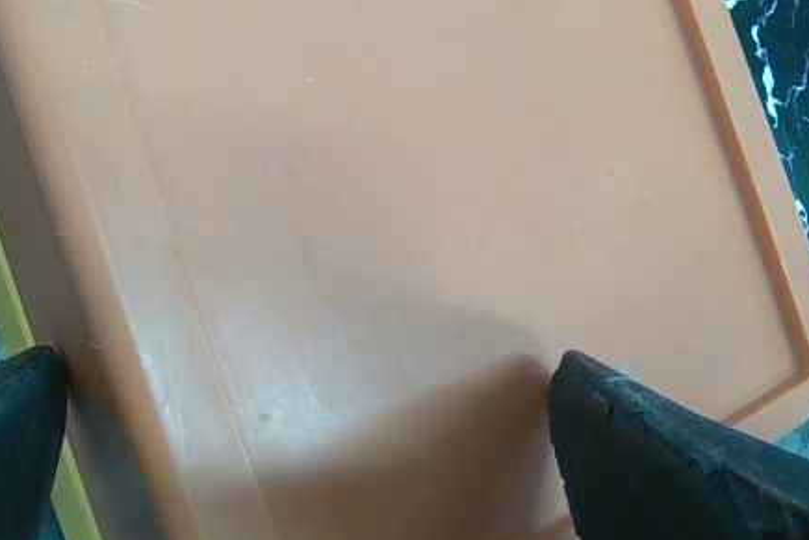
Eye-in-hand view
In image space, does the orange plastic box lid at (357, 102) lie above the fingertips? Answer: Yes.
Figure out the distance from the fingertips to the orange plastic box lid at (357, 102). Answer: 4.9 cm.
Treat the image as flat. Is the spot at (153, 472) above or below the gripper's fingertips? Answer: Below.
